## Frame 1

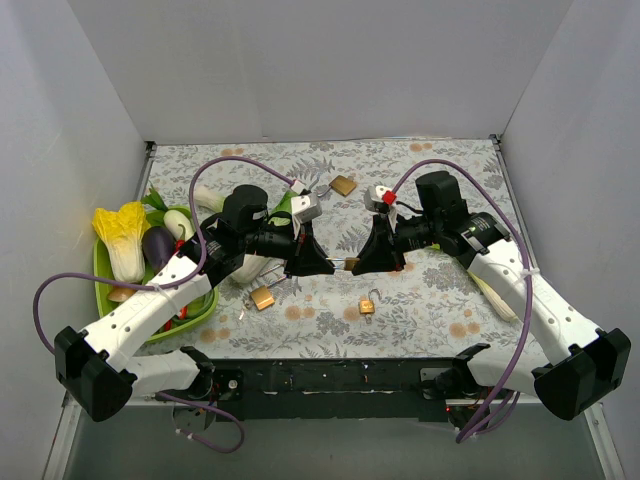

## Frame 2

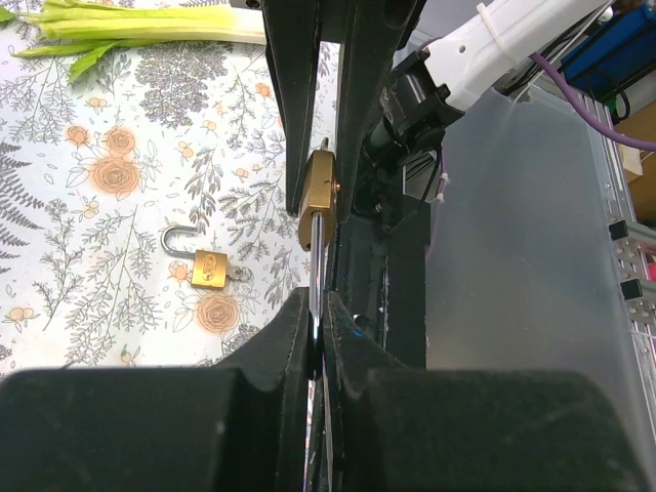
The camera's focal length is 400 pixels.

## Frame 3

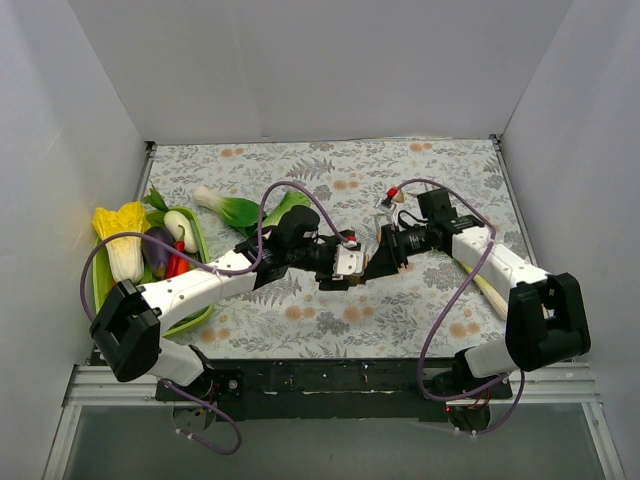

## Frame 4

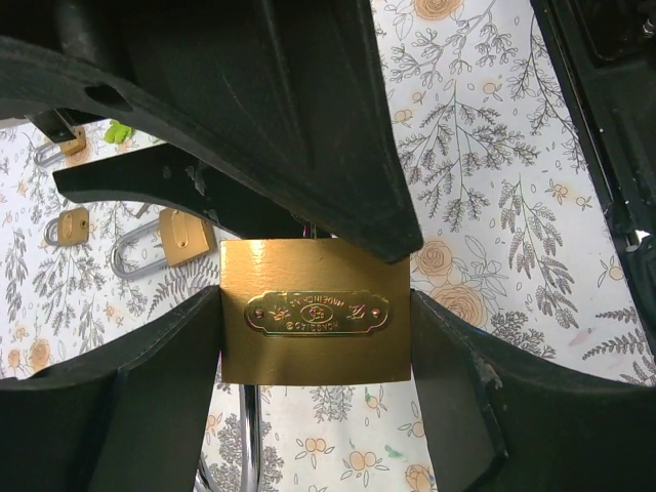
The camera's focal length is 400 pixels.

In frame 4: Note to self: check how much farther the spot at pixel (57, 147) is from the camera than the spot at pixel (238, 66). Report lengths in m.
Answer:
The spot at pixel (57, 147) is 0.372 meters farther back.
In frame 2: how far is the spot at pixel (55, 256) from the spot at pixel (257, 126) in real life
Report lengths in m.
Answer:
Roughly 0.259 meters.
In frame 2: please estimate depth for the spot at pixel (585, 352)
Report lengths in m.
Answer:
Roughly 0.566 meters.
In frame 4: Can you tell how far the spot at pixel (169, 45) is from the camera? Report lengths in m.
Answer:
Roughly 0.089 meters.
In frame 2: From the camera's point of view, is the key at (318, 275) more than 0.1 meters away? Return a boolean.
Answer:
True
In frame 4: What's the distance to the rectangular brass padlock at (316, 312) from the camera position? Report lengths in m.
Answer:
0.134 meters.
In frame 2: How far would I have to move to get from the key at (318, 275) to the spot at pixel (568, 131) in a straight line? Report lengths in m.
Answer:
Roughly 0.814 meters in a straight line.
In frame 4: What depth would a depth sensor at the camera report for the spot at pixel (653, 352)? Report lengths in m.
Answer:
It's about 0.243 meters away.
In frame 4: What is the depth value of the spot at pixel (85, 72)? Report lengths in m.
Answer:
The camera is 0.076 meters from the spot at pixel (85, 72).
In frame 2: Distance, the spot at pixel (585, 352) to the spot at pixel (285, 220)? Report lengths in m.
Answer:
0.466 meters
